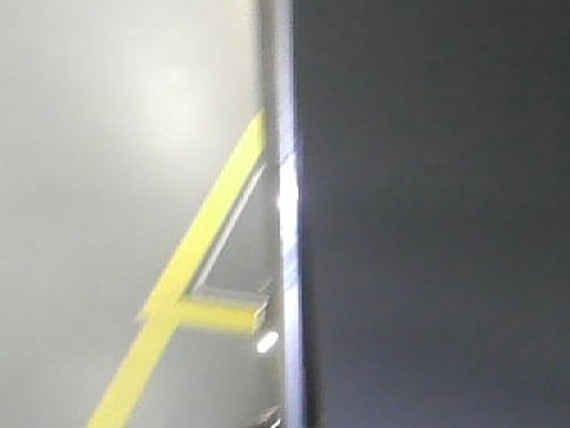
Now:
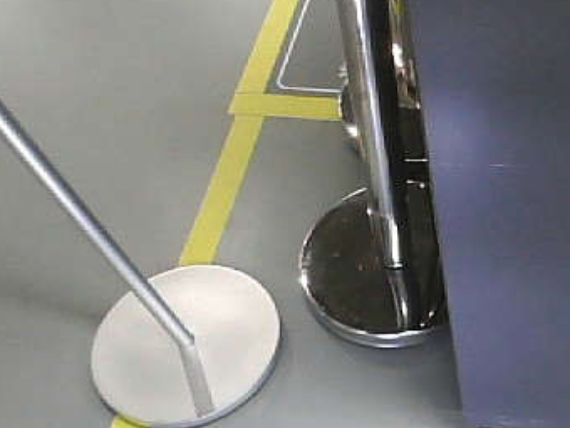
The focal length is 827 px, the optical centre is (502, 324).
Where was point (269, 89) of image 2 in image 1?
[186, 294]
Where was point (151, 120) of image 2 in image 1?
[52, 317]
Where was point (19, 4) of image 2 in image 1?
out of view
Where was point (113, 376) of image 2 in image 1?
out of view
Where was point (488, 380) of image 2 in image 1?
out of view
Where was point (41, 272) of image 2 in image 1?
out of view
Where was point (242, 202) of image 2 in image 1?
[136, 417]
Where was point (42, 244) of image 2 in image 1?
out of view
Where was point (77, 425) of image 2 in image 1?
out of view
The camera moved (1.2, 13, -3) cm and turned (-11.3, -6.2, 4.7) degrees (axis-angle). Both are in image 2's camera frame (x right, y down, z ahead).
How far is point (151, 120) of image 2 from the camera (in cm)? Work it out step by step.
Same point in image 1: (52, 317)
Lens distortion: small
Without the rotation = (52, 317) rotated by (11.3, 6.2, -4.7) degrees = (150, 189)
Disparity in y = 189 - 120 = 69 px
Pixels from centre = 189 - 324 = -135 px
Depth = (focal length · move down - pixels from centre · move ahead) / disparity = (827 · 13 - (-135) · (-3)) / 69 = (10751 - 405) / 69 = 10346 / 69 = 149.9 cm
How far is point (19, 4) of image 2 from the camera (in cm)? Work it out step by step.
Same point in image 1: out of view, so can't triangulate
Depth by eye ≈ 171.5 cm
